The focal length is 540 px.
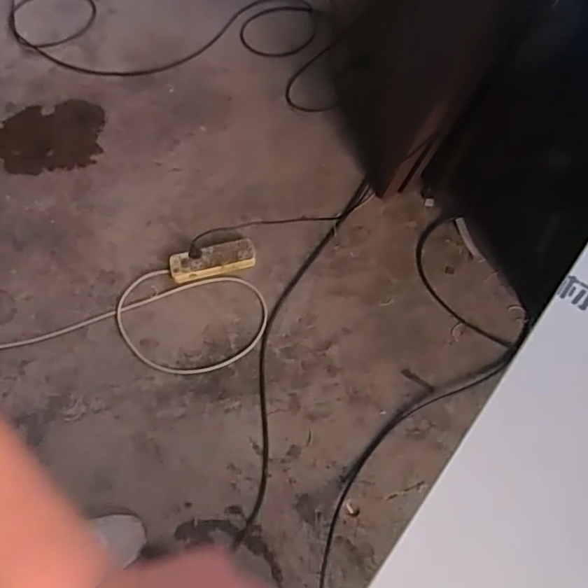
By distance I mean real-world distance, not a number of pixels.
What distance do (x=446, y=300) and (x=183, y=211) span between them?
79.1cm

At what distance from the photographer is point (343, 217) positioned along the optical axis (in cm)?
151.3

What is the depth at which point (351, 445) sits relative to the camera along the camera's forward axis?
122.3cm

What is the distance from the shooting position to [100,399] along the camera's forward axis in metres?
1.277

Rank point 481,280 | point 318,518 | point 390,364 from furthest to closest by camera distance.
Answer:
point 481,280
point 390,364
point 318,518

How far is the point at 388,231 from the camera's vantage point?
1.505m

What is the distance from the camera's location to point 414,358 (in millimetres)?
1346

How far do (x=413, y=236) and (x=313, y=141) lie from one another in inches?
19.60

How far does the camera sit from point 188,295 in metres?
1.409

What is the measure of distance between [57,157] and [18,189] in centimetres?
16.4

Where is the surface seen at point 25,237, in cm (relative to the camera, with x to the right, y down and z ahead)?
(-75.9, -15.9, 151.3)

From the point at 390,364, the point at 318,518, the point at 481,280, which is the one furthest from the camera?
the point at 481,280

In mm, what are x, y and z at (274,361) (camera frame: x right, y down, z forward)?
(-49, 166, 1317)

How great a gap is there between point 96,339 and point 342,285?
646 millimetres

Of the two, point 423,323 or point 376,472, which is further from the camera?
point 423,323

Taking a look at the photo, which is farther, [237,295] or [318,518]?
[237,295]

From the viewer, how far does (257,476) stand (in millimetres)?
1193

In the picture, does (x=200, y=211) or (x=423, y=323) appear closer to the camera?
(x=423, y=323)

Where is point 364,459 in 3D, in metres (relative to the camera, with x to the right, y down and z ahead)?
(0.159, 0.373, 1.206)

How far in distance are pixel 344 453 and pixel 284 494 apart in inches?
6.33

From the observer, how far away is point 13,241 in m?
1.508

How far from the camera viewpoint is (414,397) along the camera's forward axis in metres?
1.282

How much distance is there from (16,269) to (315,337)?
83.6 cm
